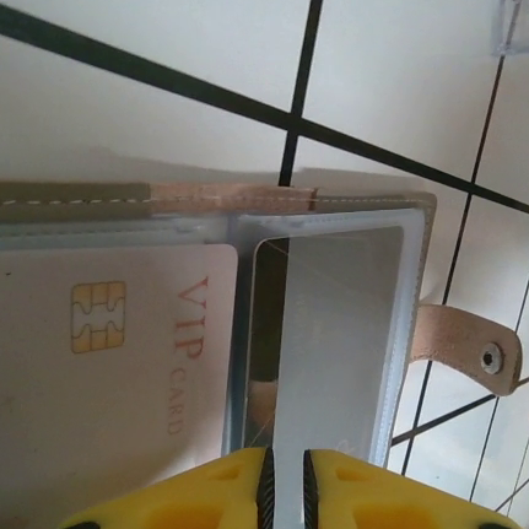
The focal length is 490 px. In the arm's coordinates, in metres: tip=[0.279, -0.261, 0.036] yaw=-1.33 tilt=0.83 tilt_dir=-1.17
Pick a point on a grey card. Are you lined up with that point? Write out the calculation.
Grey card: at (329, 328)
Where the gripper would land, going straight down: (233, 435)
Gap right in the picture ≈ 0.031 m
Gap up in the picture ≈ 0.015 m
Picture right, in the arm's axes = (cos(yaw), sin(yaw)) = (cos(-1.33), sin(-1.33)) = (0.238, -0.971)
Picture up, in the arm's axes = (-sin(yaw), cos(yaw)) = (0.971, 0.238)
Move = gap right × picture right + gap up × picture up = 0.031 × (0.238, -0.971) + 0.015 × (0.971, 0.238) = (0.022, -0.027) m
Goal = tip + move = (0.279, -0.261) + (0.022, -0.027) = (0.301, -0.288) m
Distance to move = √(0.022² + (-0.027)²) = 0.035 m
Lined up (within 0.02 m)? 0.035 ≥ 0.02, so no
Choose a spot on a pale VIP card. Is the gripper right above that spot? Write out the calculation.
Pale VIP card: at (39, 365)
Where the gripper would land, going straight down: (233, 435)
Gap right in the picture ≈ -0.036 m
Gap up in the picture ≈ 0.029 m
Picture right, in the arm's axes = (cos(yaw), sin(yaw)) = (cos(-1.33), sin(-1.33)) = (0.238, -0.971)
Picture up, in the arm's axes = (-sin(yaw), cos(yaw)) = (0.971, 0.238)
Move = gap right × picture right + gap up × picture up = -0.036 × (0.238, -0.971) + 0.029 × (0.971, 0.238) = (0.020, 0.042) m
Goal = tip + move = (0.279, -0.261) + (0.020, 0.042) = (0.299, -0.219) m
Distance to move = √(0.020² + 0.042²) = 0.047 m
Lined up (within 0.02 m)? 0.047 ≥ 0.02, so no
